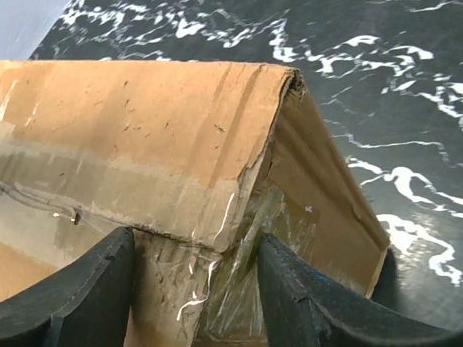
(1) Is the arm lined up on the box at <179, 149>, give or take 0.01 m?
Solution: no
